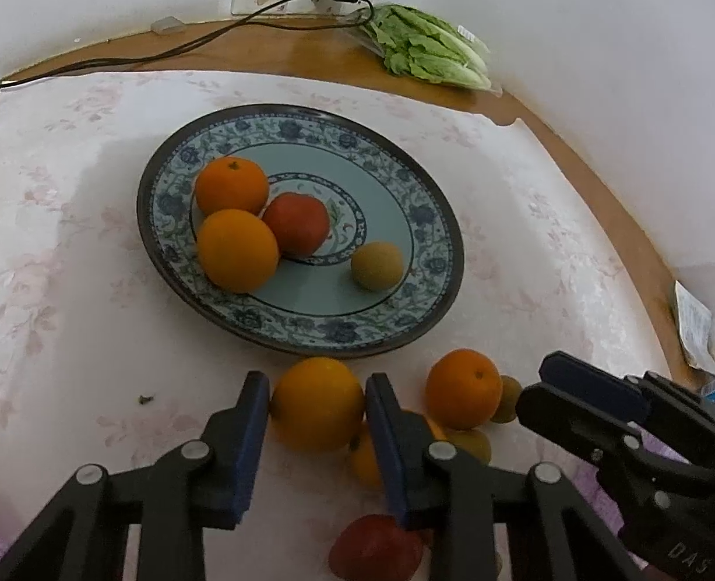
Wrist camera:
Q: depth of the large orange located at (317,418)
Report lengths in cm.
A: 10.9
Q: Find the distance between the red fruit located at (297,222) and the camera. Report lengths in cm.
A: 15.1
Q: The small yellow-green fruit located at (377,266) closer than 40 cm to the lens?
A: Yes.
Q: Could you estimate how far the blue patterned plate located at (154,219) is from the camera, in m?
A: 0.141
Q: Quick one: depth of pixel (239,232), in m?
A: 0.131
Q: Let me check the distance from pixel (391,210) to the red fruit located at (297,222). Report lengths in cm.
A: 8.2
